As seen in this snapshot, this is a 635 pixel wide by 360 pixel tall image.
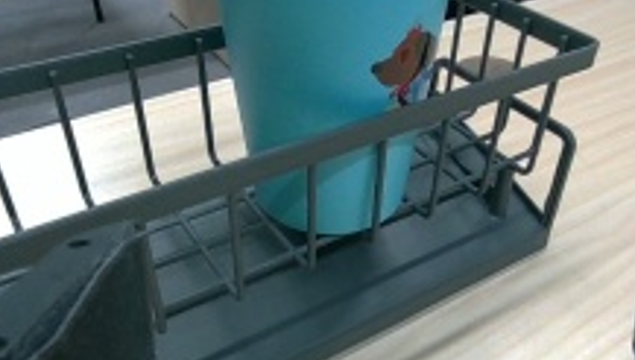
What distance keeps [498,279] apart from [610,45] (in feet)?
0.96

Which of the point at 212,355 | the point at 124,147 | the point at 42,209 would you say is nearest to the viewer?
the point at 212,355

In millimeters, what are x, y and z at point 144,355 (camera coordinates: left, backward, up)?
(27, -98, -27)

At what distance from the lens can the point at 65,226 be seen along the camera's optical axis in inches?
6.06

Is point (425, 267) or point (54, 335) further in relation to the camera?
point (425, 267)

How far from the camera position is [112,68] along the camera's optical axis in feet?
0.78

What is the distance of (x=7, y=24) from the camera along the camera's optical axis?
80.35 inches

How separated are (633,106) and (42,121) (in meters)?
1.48

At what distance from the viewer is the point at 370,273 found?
0.26 meters

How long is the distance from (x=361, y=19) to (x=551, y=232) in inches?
7.12

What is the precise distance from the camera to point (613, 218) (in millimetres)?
317

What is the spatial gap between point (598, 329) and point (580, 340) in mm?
11

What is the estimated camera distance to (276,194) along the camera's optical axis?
23.3cm

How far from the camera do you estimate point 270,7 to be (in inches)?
7.13

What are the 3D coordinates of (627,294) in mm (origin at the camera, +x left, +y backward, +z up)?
(-138, -275, -51)

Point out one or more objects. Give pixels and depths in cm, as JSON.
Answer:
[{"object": "teal metal cup", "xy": [332, 33], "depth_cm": 18.0}, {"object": "small cartoon sticker", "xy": [399, 62], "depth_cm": 19.2}]

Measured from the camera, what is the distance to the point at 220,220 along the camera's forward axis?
0.856 feet
